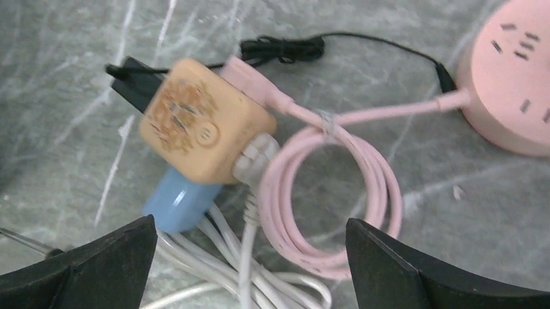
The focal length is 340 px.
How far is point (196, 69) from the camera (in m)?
0.187
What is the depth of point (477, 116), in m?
0.213
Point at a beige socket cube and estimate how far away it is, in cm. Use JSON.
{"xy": [204, 120], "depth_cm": 18.5}
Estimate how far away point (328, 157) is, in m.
0.246
